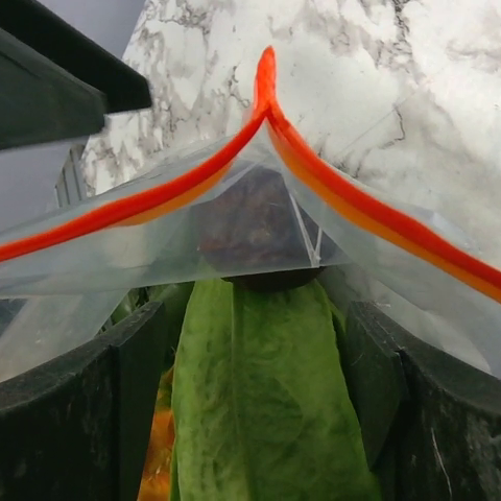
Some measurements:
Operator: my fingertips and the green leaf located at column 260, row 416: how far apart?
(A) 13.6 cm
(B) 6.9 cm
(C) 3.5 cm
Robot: (C)
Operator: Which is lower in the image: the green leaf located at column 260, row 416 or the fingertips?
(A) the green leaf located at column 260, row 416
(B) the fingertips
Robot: (A)
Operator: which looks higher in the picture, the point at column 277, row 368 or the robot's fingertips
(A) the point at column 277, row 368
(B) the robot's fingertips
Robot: (B)
